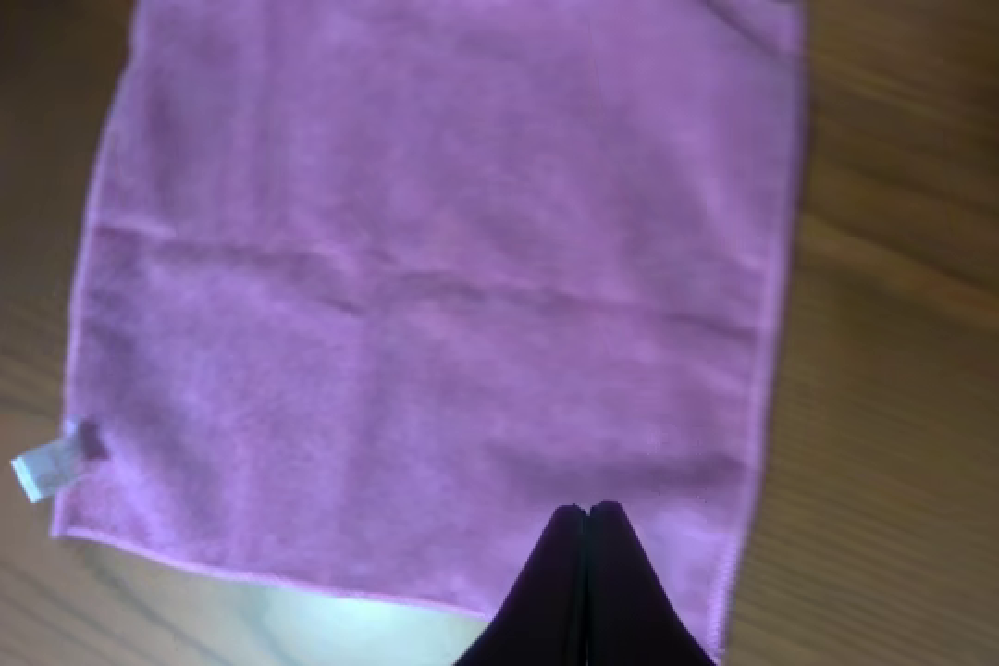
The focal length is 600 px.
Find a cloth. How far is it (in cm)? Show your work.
Pixel: (430, 283)
Edges: (84, 244), (776, 331)
Apparent size = √((776 - 84)² + (331 - 244)²) = 697 px
True size ≈ 31.6 cm
Distance from the camera = focal length · true size / apparent size = 600 · 31.6 / 697 = 27.2 cm
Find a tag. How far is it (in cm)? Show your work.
Pixel: (47, 468)
Edges: (43, 446), (63, 487)
Apparent size = √((63 - 43)² + (487 - 446)²) = 46 px
True size ≈ 2.1 cm
Distance from the camera = focal length · true size / apparent size = 600 · 2.1 / 46 = 27.4 cm
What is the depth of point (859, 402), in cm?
24.8
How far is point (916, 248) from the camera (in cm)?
24.7
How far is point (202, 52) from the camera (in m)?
0.27
